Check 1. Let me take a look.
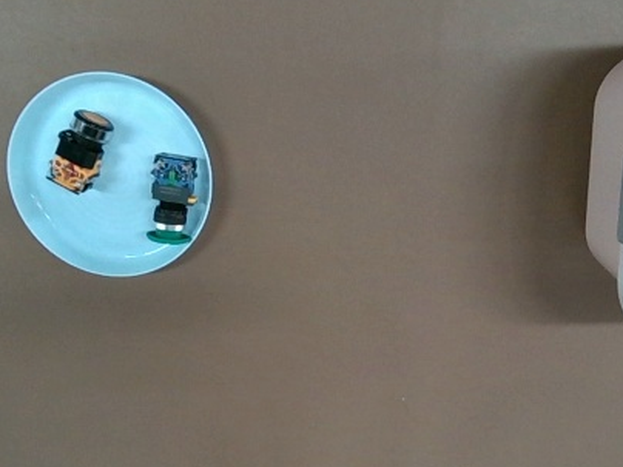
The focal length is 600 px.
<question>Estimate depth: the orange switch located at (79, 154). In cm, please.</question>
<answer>~51.8 centimeters.</answer>
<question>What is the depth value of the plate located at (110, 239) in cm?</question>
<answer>~56.6 centimeters.</answer>
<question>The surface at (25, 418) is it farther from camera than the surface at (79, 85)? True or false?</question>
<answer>True.</answer>
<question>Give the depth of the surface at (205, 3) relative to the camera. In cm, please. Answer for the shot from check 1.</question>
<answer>~51.4 centimeters.</answer>
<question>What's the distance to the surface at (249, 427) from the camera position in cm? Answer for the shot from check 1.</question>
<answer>~62.0 centimeters.</answer>
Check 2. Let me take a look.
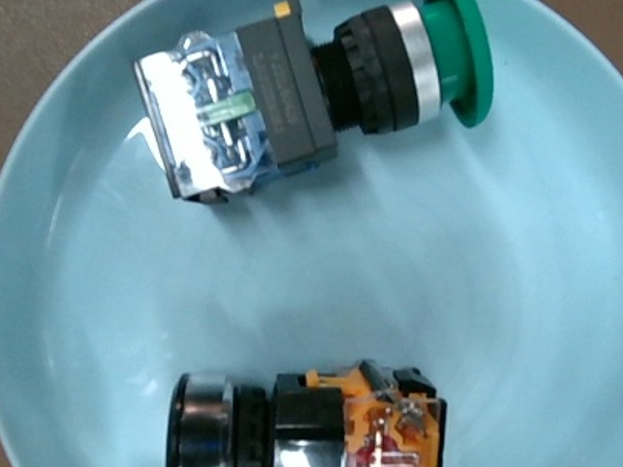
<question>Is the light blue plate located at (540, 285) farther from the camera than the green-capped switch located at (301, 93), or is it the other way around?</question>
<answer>The light blue plate.</answer>
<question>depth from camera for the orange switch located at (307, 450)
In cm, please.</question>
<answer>~14.1 centimeters.</answer>
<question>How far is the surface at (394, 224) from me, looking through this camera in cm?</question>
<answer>~16.6 centimeters.</answer>
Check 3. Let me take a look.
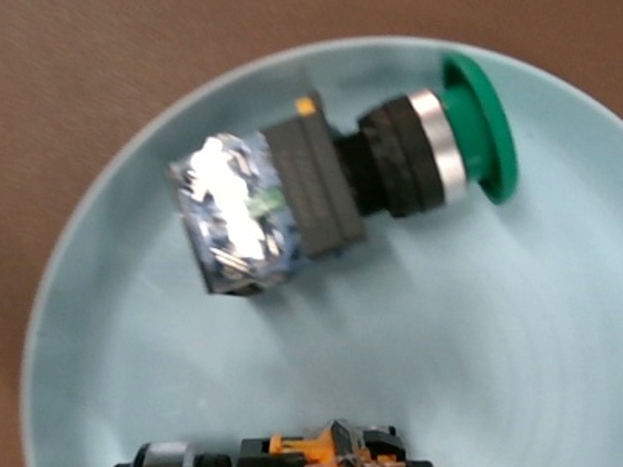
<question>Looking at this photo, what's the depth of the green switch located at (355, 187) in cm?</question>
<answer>~14.2 centimeters.</answer>
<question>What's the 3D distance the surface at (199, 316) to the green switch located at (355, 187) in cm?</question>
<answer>~5.9 centimeters.</answer>
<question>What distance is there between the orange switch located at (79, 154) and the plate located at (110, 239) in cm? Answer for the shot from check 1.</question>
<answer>~8.9 centimeters.</answer>
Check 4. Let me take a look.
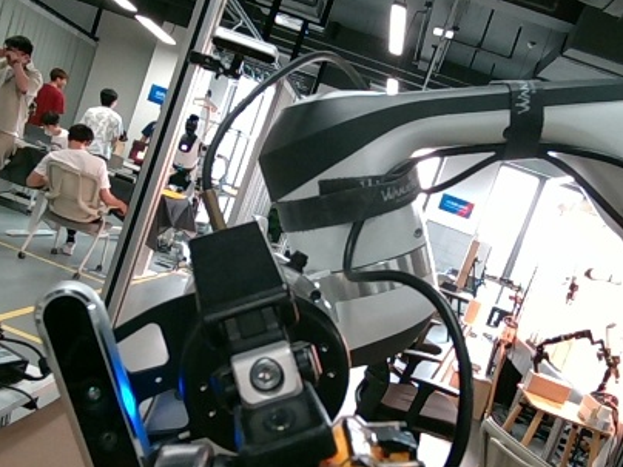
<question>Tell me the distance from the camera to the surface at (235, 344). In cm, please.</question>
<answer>~19.0 centimeters.</answer>
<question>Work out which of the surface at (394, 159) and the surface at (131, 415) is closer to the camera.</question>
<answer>The surface at (131, 415).</answer>
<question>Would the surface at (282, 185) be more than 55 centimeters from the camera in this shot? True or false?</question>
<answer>False.</answer>
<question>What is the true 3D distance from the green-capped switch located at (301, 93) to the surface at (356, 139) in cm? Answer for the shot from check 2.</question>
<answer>~3.2 centimeters.</answer>
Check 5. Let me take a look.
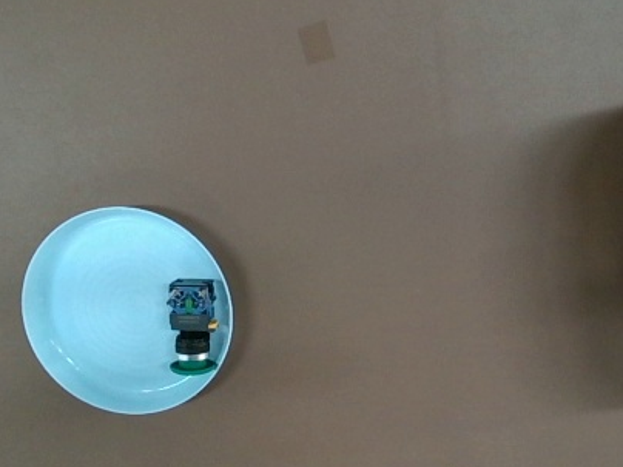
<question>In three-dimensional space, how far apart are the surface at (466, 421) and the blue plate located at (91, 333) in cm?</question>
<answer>~34.3 centimeters.</answer>
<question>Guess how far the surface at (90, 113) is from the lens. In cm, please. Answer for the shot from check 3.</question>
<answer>~17.3 centimeters.</answer>
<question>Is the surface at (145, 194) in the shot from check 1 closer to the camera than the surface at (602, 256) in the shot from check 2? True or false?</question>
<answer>False.</answer>
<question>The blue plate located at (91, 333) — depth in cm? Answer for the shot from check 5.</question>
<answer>~52.9 centimeters.</answer>
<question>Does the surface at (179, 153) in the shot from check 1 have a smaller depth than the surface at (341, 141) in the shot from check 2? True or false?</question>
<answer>False.</answer>
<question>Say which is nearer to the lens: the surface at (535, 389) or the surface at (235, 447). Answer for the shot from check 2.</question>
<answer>The surface at (235, 447).</answer>
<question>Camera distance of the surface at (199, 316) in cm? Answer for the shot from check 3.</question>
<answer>~16.6 centimeters.</answer>
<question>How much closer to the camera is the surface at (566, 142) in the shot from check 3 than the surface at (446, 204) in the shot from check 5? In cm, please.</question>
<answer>33.9 centimeters.</answer>
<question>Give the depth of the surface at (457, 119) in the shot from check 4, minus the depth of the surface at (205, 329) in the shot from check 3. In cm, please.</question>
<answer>21.2 centimeters.</answer>
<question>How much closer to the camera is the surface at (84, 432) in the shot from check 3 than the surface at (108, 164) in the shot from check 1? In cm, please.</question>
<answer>38.7 centimeters.</answer>
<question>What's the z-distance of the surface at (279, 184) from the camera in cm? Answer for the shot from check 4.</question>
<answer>~39.0 centimeters.</answer>
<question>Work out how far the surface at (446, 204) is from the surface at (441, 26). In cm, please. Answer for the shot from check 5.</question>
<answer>~14.0 centimeters.</answer>
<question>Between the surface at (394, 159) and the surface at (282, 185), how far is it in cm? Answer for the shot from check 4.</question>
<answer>~7.3 centimeters.</answer>
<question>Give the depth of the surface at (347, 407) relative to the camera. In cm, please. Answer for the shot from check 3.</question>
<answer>~16.4 centimeters.</answer>
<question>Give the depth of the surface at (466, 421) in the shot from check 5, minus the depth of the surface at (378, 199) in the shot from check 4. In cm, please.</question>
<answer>15.0 centimeters.</answer>
